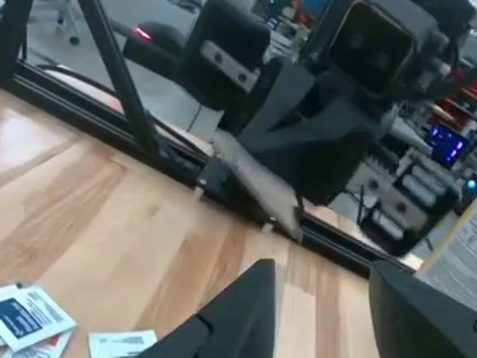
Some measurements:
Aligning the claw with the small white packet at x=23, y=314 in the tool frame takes 20.2 cm left and 13.4 cm down.
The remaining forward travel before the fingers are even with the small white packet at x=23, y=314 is 17.4 cm.
